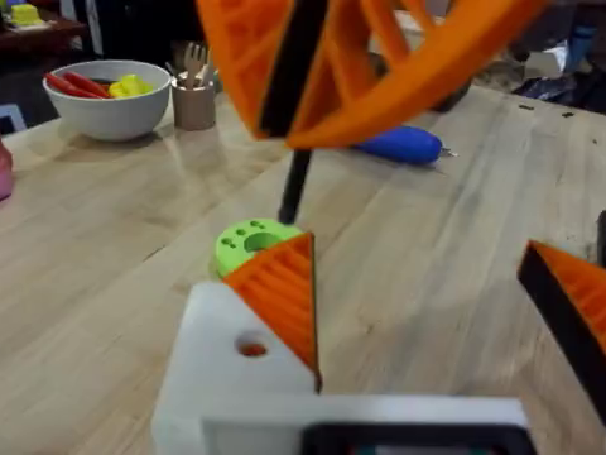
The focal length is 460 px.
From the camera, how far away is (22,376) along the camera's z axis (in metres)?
0.320

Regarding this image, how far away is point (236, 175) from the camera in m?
0.563

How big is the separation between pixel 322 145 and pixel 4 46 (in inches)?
60.06

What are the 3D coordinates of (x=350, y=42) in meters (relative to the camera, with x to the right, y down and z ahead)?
(0.011, -0.042, 0.104)

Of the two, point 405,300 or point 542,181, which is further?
point 542,181

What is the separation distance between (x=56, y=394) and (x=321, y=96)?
30.0 centimetres

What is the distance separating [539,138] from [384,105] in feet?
2.392

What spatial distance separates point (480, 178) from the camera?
0.599 meters

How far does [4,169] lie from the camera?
1.599ft

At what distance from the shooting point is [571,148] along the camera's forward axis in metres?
0.702

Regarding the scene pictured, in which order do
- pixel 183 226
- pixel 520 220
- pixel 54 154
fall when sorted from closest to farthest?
pixel 183 226 → pixel 520 220 → pixel 54 154

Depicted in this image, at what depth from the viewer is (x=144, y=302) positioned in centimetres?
38.2

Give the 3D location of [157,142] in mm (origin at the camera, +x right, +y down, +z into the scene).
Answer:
(-194, -113, 617)

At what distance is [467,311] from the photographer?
0.400 meters

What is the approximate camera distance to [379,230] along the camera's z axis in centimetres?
49.0

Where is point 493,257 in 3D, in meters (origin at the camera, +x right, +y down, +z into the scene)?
(0.194, 0.030, 0.465)

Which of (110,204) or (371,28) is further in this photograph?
(110,204)

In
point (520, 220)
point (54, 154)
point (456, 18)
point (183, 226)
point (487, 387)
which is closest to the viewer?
point (456, 18)

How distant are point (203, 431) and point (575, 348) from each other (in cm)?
10.7

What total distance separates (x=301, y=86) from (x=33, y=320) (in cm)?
33.9

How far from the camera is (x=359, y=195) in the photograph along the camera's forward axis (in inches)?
21.44

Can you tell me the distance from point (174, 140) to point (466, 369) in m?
0.464

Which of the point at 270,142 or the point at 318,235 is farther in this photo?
the point at 270,142
